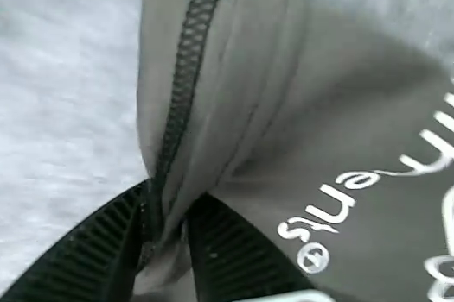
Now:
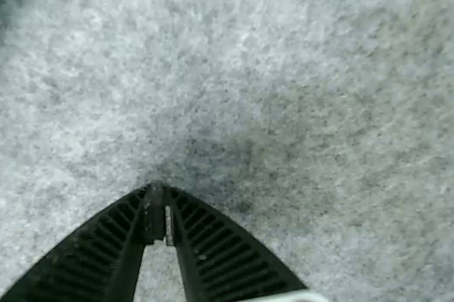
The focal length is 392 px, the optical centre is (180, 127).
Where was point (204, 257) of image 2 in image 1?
on the gripper
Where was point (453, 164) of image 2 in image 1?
out of view
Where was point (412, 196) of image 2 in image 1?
out of view
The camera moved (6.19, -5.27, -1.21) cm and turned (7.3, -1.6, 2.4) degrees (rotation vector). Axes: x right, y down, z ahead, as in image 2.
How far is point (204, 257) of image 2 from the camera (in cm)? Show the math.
Same point in image 1: it moves with the camera, so can't triangulate
Estimated depth ≈ 9.2 cm
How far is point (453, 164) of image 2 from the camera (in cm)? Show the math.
Same point in image 1: out of view, so can't triangulate
Estimated depth ≈ 11.6 cm
